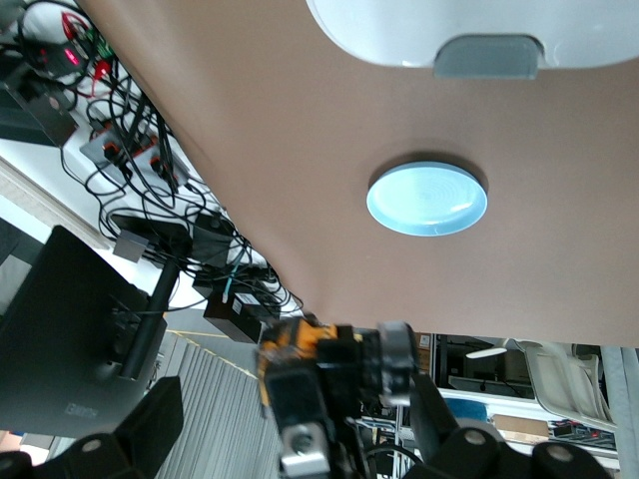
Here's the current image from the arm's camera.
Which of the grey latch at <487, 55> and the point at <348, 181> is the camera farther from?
I think the point at <348, 181>.
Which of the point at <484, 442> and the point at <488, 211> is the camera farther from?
I think the point at <488, 211>.
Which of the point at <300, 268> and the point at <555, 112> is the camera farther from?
I think the point at <300, 268>.
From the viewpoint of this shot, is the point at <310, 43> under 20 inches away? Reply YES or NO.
YES
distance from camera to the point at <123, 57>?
Estimated at 19.0 inches.
